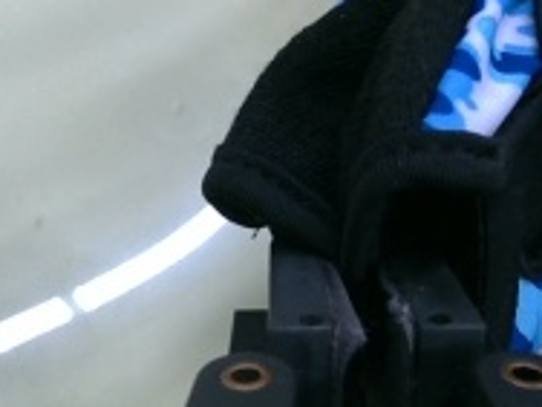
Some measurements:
Judge whether pixel (321, 388) lies more than 50 mm away from the camera. True or false?
=> True
Judge whether pixel (105, 90) lies more than 370 mm away from the camera. True or false?
=> False
Judge whether pixel (312, 15) lies more than 400 mm away from the camera. True or false?
=> False
Judge whether pixel (439, 344) lies more than 30 mm away from the camera. True or false?
=> True
Judge whether pixel (59, 391) lies more than 330 mm away from the camera. True or false?
=> False
